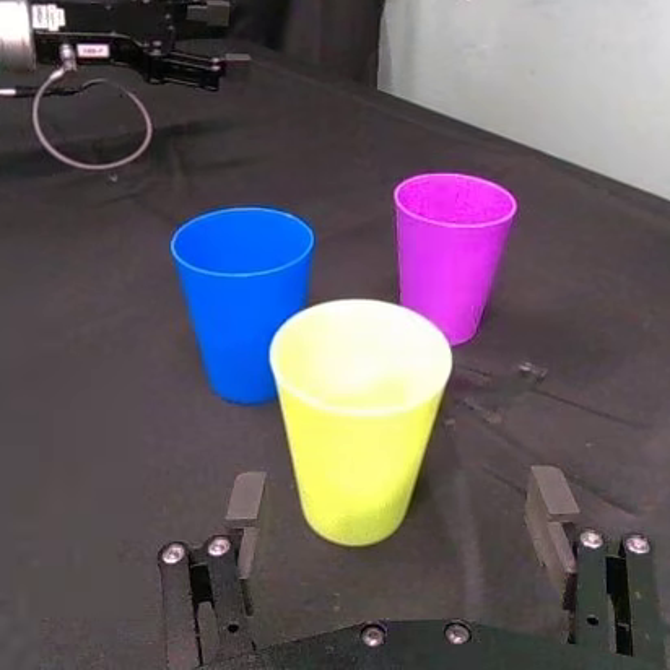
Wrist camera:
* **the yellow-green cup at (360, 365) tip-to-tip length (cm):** 9.2
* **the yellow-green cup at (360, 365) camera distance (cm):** 25.4
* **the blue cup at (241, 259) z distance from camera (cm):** 32.7
